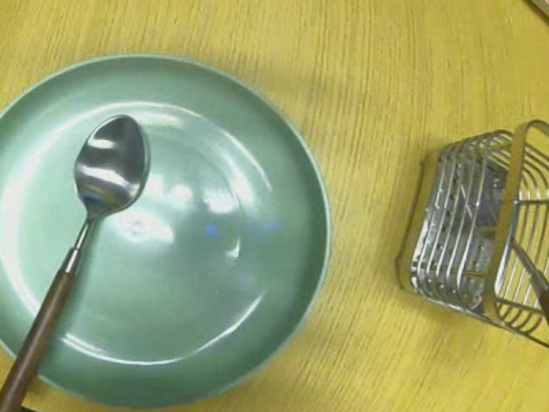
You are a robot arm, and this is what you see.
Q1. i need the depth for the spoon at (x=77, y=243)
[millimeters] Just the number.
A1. 227

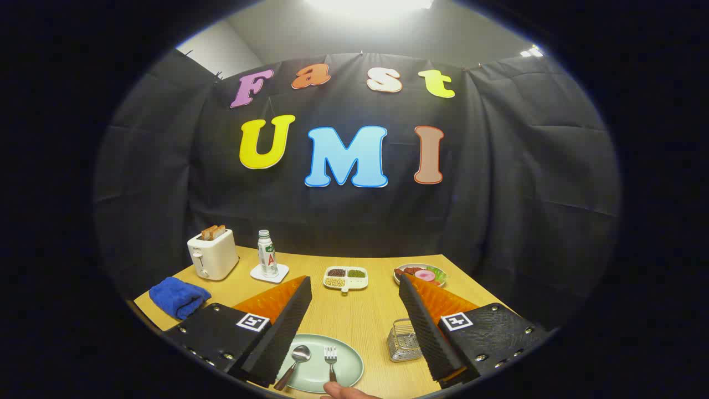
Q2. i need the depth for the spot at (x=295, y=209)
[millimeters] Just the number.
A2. 766

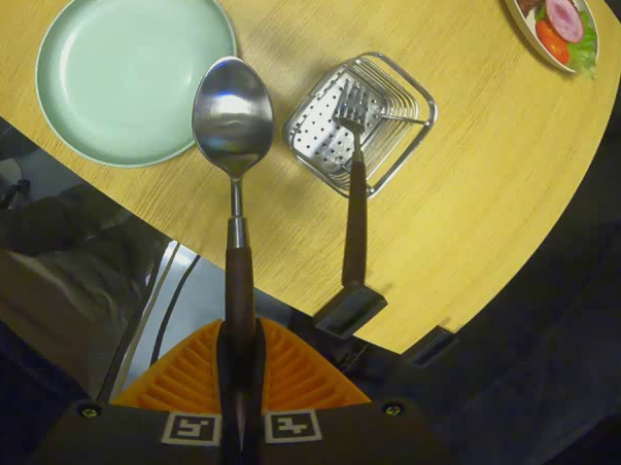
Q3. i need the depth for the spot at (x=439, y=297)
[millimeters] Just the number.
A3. 417

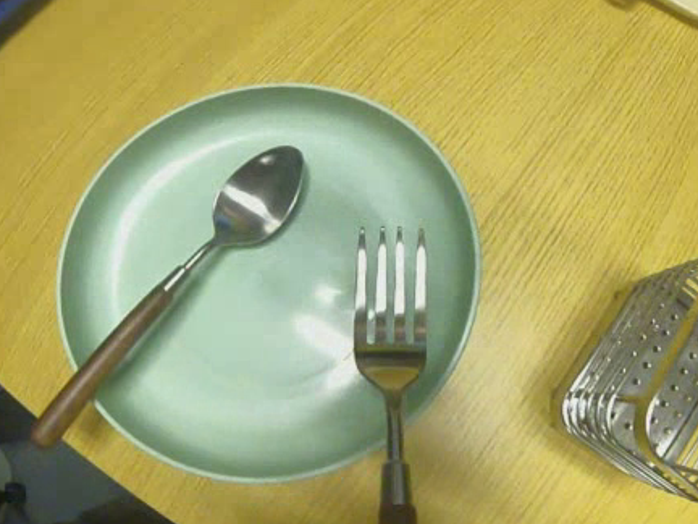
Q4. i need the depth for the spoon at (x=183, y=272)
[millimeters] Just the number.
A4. 246

